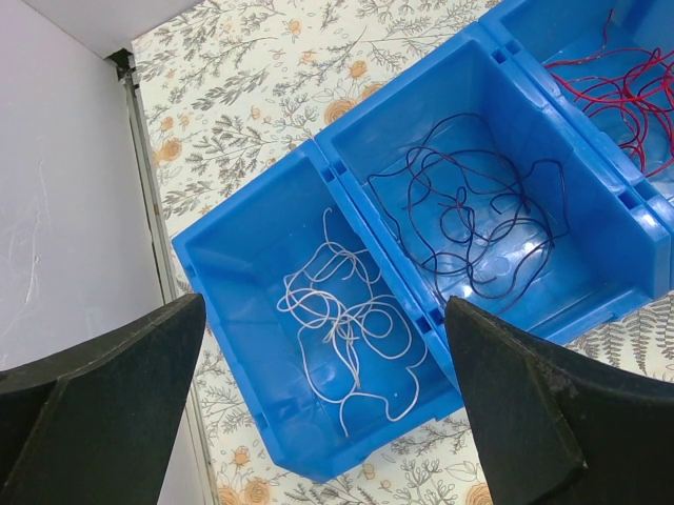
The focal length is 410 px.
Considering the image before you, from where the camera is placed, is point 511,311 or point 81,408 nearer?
point 81,408

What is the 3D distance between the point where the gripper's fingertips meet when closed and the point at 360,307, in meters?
0.259

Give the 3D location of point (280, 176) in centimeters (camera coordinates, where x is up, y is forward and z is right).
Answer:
(6.5, 33.7, -3.9)

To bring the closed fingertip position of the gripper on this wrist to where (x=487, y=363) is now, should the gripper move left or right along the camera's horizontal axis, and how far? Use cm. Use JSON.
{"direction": "right", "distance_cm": 4.5}

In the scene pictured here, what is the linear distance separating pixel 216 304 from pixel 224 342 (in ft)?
0.112

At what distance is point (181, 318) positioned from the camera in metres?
0.127

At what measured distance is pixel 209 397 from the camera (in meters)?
0.445

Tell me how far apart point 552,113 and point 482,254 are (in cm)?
13.5

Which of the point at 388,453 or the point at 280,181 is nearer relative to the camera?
the point at 280,181

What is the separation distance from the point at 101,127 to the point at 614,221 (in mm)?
578

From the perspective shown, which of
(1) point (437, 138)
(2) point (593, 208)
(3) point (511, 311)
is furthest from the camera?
(1) point (437, 138)

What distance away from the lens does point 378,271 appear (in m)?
0.404

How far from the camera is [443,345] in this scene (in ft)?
0.909

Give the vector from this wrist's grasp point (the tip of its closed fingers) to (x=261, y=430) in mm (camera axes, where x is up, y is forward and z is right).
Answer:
(-111, 155, -48)

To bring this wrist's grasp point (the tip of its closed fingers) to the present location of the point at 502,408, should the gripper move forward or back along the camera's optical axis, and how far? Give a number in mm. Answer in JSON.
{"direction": "back", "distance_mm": 47}

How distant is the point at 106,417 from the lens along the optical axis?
0.279ft

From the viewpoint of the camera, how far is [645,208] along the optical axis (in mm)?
255

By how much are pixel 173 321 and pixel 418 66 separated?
28.0 cm

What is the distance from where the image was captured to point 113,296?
45.6 cm

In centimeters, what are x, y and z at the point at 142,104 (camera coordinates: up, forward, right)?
(20.9, 56.4, -25.6)

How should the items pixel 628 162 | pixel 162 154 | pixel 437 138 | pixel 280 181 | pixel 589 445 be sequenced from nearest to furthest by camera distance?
pixel 589 445, pixel 628 162, pixel 280 181, pixel 437 138, pixel 162 154

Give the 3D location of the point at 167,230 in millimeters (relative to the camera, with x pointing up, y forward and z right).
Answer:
(31, 500, -195)

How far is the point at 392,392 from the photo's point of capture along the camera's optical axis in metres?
0.384

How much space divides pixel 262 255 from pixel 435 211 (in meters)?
0.185

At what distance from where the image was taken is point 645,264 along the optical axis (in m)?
0.274

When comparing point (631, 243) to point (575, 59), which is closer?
point (631, 243)

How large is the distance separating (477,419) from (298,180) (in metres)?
0.268
